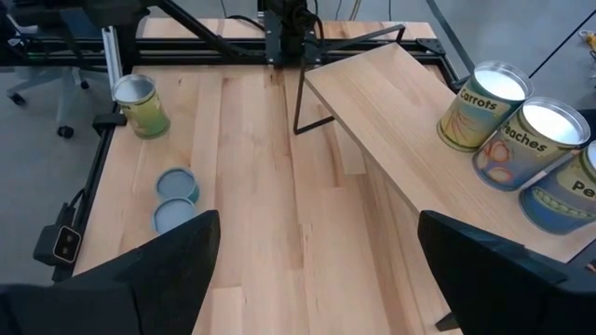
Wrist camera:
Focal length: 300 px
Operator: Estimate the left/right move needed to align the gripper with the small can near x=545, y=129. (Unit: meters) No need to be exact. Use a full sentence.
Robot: Centering the tool tip on the small can near x=545, y=129 calls for a sideways translation of 0.26 m right.
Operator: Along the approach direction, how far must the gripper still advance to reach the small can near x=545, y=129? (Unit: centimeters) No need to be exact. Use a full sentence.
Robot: The approach depth from the fingertips to the small can near x=545, y=129 is about 21 cm.
